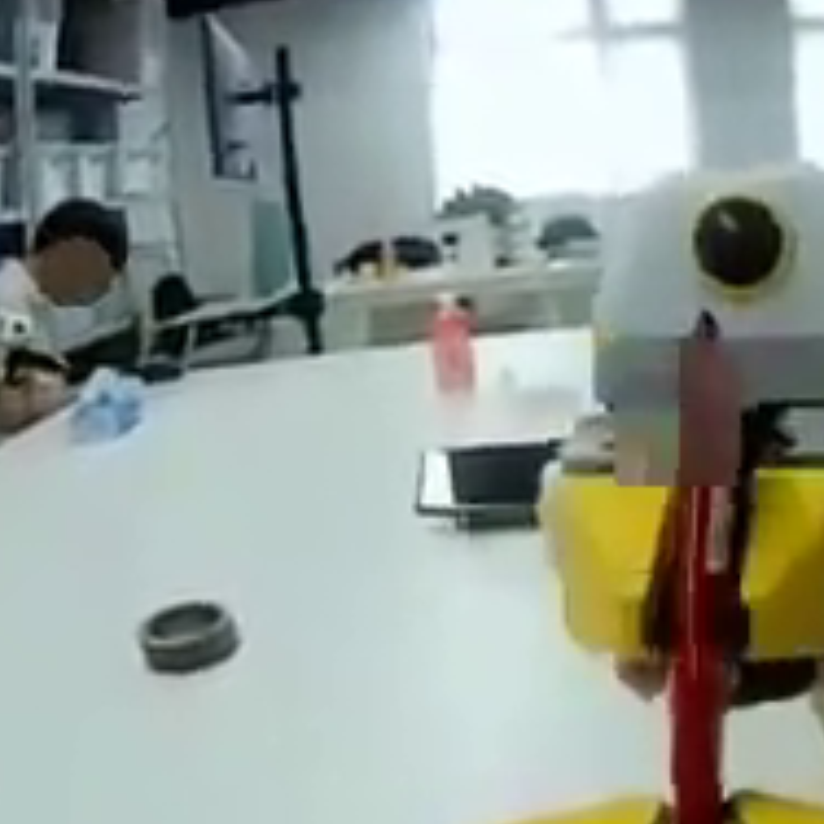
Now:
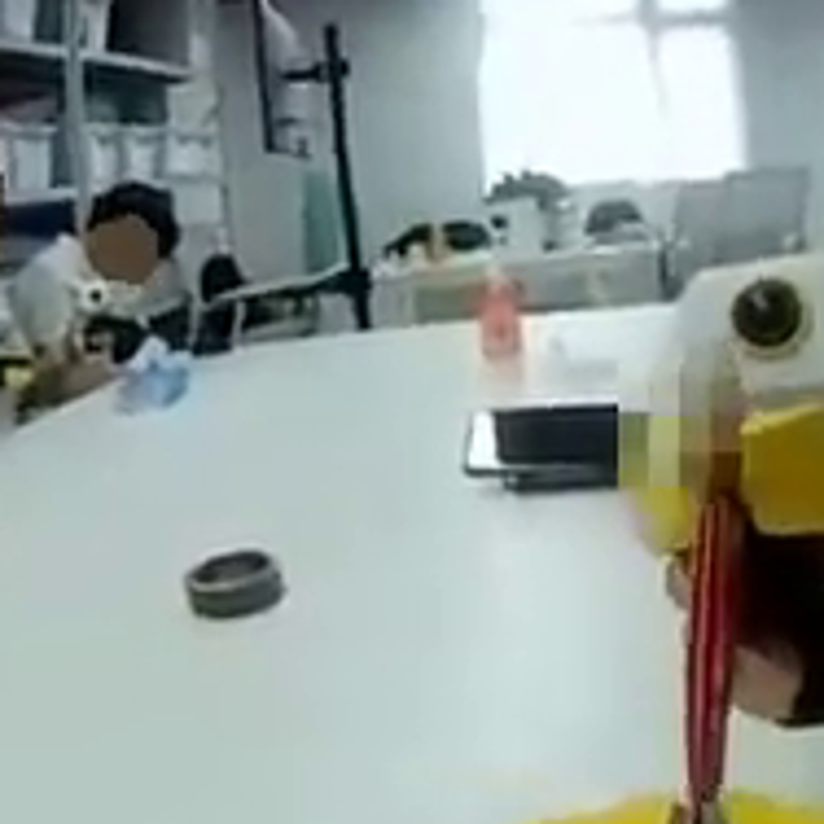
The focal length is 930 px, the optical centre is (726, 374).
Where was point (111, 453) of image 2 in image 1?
[64, 491]
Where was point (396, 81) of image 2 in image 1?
[346, 98]
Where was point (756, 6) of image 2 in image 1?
[707, 18]
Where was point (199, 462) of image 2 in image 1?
[152, 503]
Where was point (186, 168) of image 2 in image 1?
[136, 186]
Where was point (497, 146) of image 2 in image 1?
[448, 163]
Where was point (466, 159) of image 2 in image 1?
[417, 176]
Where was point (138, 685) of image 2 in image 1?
[96, 742]
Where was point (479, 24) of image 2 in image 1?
[430, 40]
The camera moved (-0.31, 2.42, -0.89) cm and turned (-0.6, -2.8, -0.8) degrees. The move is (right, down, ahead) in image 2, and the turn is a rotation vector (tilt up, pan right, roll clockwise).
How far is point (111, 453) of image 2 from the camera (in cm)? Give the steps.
Match in image 1: (64, 491)
Lens distortion: too large to triangulate
Depth ~ 105.2 cm
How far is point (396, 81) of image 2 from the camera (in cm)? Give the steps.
Match in image 1: (346, 98)
Lens distortion: too large to triangulate
Depth ~ 461.6 cm
